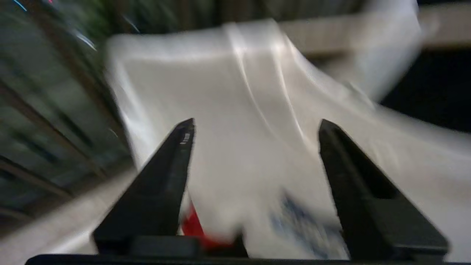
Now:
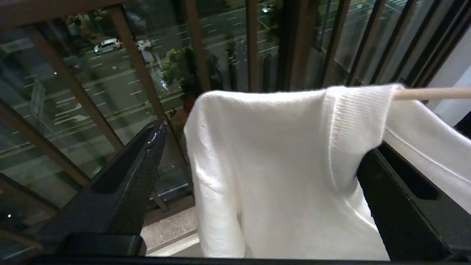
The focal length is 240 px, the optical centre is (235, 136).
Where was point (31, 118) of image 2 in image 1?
out of view
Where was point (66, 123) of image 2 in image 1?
out of view
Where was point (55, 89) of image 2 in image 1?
out of view
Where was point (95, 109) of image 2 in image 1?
out of view
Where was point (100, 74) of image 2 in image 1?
out of view
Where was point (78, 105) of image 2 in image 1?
out of view
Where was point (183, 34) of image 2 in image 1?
out of view
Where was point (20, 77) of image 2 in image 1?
out of view
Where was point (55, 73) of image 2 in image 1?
out of view
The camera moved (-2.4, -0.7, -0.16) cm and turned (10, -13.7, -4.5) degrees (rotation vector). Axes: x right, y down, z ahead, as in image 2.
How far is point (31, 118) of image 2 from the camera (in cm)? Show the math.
In image 1: out of view, so can't triangulate
Estimated depth ≈ 50.6 cm
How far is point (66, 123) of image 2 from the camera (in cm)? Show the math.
In image 1: out of view, so can't triangulate
Estimated depth ≈ 55.0 cm
